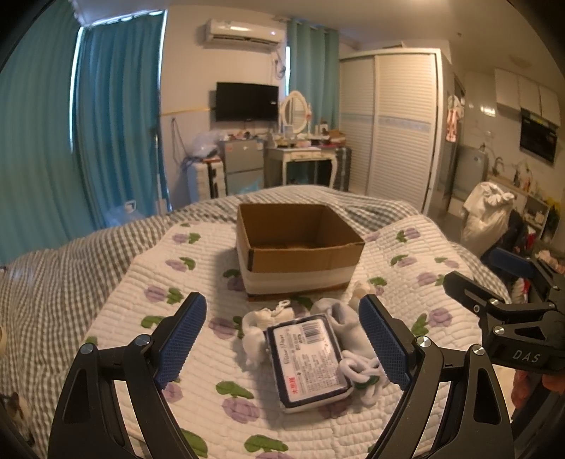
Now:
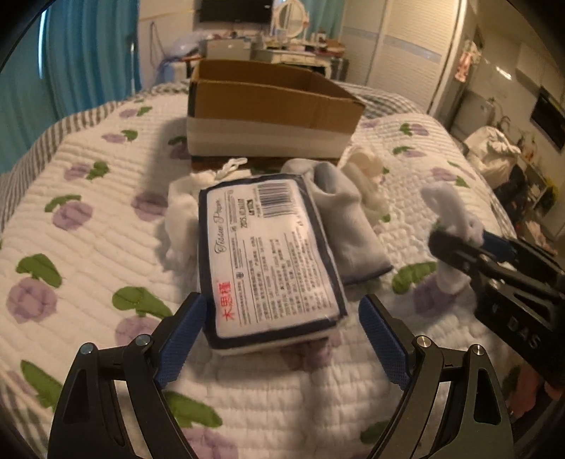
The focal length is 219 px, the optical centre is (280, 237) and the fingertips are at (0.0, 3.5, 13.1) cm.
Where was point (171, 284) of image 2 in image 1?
[249, 379]
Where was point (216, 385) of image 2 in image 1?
[283, 430]
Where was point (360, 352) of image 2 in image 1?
[362, 406]
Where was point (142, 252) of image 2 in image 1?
[225, 360]
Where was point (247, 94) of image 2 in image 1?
[285, 258]
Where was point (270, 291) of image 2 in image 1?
[313, 379]
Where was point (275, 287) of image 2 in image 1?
[316, 377]
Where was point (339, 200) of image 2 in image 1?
[347, 327]
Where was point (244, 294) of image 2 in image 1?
[302, 382]
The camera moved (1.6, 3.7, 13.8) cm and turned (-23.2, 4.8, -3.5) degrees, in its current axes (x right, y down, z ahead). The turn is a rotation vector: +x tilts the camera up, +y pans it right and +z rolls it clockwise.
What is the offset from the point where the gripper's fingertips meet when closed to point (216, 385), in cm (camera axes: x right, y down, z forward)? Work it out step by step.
Same point in image 1: (283, 430)
Lens distortion: too large to triangulate
Estimated depth: about 11.7 cm
Right of the camera: about -4.3 cm
Down from the camera: about 9.8 cm
Offset = (right, down, depth) - fingertips = (-4.3, 9.8, 11.7) - (0.0, 3.5, 13.1) = (-4.3, 6.3, -1.4) cm
Between the fingers? no
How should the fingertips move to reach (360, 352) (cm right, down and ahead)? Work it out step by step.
Same point in image 1: (362, 406)
Lens distortion: too large to triangulate
Estimated depth: about 13.5 cm
Right of the camera: about 5.8 cm
Down from the camera: about 8.3 cm
Offset = (right, down, depth) - fingertips = (5.8, 8.3, 13.5) - (0.0, 3.5, 13.1) = (5.8, 4.8, 0.4) cm
Between the fingers? no
